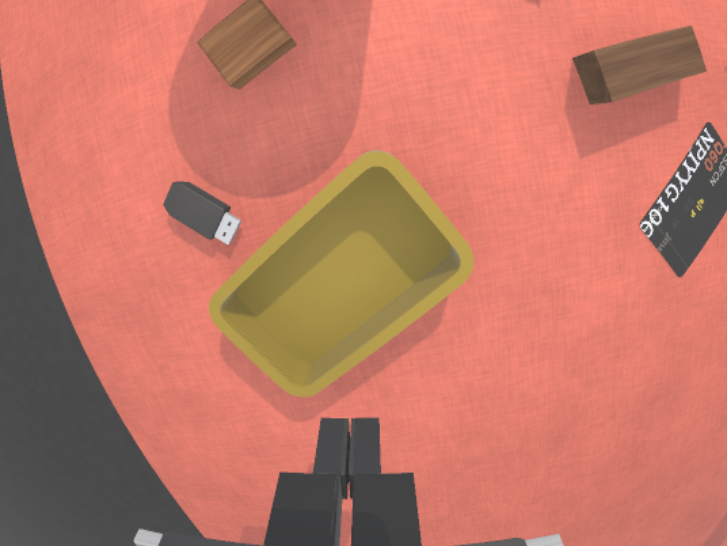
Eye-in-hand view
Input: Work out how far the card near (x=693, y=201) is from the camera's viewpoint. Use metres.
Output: 0.184 m
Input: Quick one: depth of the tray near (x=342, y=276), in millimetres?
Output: 204 mm
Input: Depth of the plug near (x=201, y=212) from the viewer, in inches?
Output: 7.4 in
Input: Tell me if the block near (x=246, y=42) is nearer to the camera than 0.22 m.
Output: yes
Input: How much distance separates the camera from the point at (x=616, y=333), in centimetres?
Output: 21.3 cm
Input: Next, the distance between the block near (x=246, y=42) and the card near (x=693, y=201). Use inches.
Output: 10.2 in
